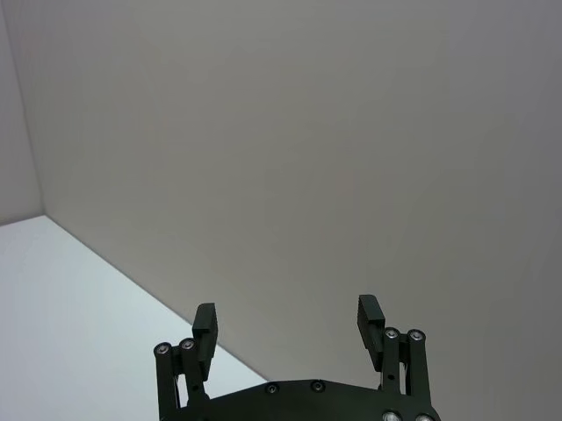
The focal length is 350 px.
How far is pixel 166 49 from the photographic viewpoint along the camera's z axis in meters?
0.35

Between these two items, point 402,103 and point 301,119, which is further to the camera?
point 301,119

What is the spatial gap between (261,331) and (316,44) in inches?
11.94

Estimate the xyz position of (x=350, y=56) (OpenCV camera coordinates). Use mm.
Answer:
(51, -108, 241)

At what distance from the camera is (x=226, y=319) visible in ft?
1.42

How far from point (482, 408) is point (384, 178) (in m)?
0.19

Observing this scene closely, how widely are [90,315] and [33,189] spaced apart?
0.33 metres

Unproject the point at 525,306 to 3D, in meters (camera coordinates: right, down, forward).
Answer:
(0.160, 0.062, 0.221)

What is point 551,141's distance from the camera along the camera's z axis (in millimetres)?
188

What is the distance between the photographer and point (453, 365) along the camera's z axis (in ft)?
0.87

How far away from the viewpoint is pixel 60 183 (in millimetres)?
609

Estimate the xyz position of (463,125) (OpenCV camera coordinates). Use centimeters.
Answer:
(11.4, -5.3, 21.2)

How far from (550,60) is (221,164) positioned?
0.27 meters

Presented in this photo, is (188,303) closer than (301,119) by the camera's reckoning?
No

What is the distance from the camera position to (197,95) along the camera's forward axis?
13.52 inches

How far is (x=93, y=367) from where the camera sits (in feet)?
1.33

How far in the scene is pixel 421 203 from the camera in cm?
24.3

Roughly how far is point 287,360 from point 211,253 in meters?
0.15

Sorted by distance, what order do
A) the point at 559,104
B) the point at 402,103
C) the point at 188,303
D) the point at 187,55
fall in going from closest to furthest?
the point at 559,104 < the point at 402,103 < the point at 187,55 < the point at 188,303

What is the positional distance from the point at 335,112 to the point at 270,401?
8.23 inches

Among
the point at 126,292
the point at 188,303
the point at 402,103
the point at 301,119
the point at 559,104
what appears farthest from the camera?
the point at 126,292

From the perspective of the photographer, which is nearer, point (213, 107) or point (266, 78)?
point (266, 78)

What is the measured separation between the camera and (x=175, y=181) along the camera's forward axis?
0.41 meters
